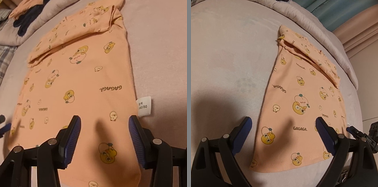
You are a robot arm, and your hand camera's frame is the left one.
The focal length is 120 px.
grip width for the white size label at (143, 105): 1.5 cm
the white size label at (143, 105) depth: 12.6 cm
